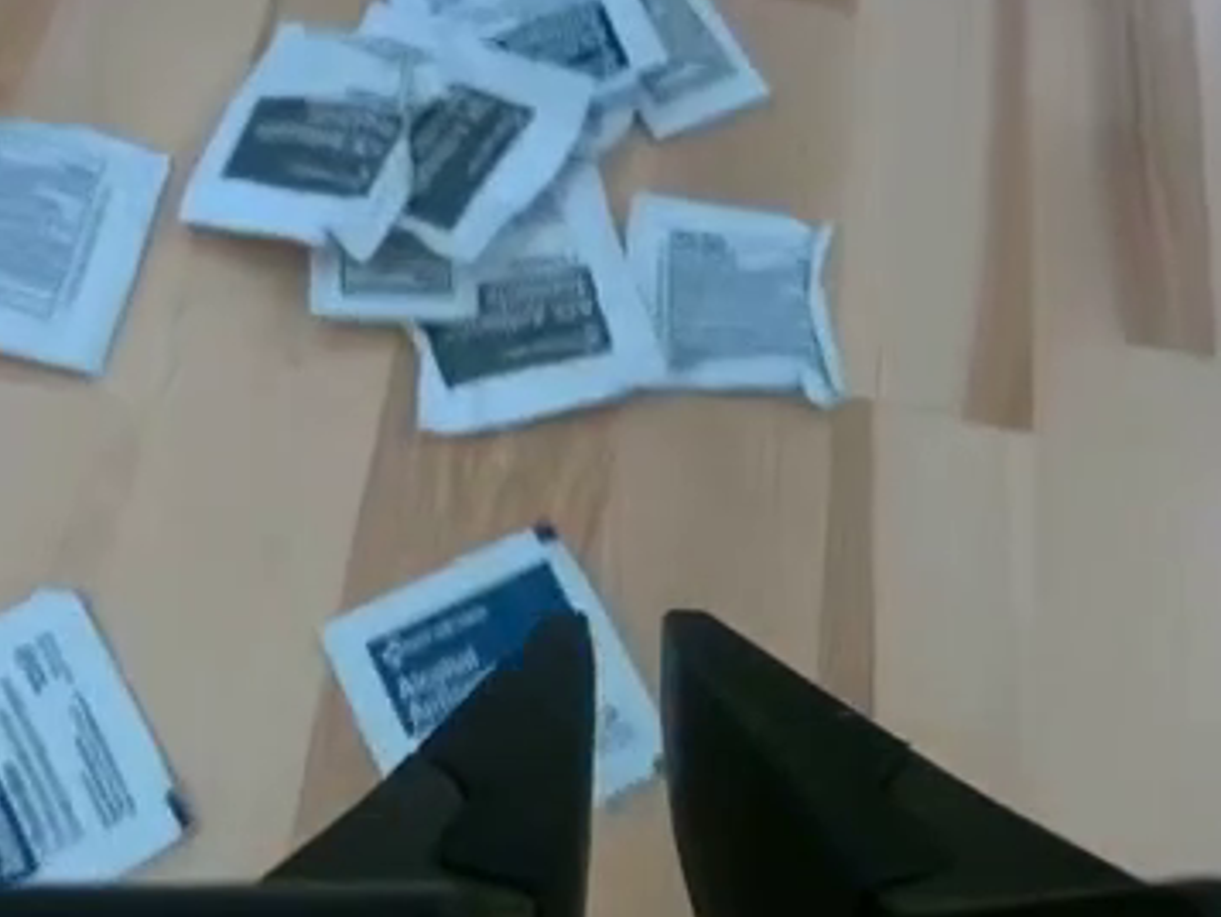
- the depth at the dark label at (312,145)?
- Looks like 21.9 centimetres.
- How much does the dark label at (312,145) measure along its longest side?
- 3.1 centimetres end to end.
